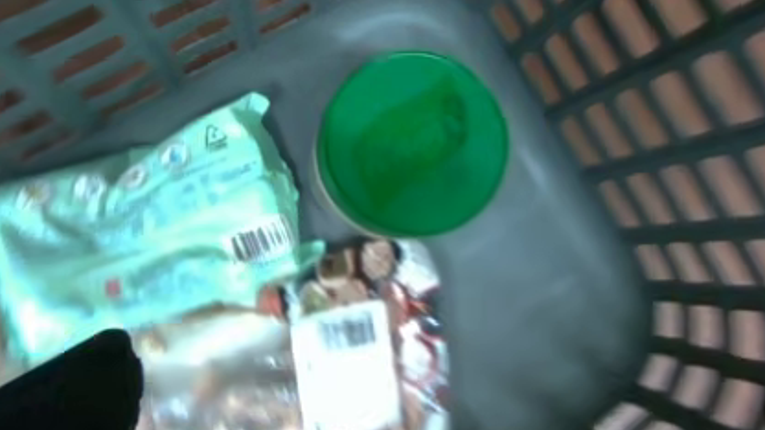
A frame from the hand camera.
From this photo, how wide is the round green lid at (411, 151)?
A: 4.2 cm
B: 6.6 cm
B
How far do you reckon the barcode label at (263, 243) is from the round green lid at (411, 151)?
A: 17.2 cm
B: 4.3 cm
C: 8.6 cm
C
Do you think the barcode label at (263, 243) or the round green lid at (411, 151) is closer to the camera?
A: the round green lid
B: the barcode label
A
